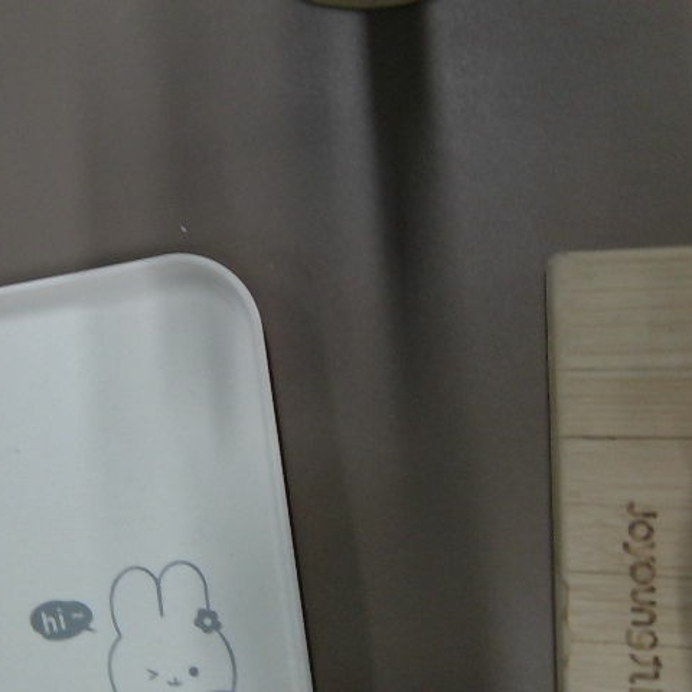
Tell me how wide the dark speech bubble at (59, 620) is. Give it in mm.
About 15 millimeters.

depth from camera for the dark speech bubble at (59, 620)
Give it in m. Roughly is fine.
I'd say 0.28 meters.

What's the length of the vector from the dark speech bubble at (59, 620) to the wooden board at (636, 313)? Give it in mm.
Around 248 millimeters, point to point.

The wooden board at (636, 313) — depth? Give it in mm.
Looks like 220 millimeters.

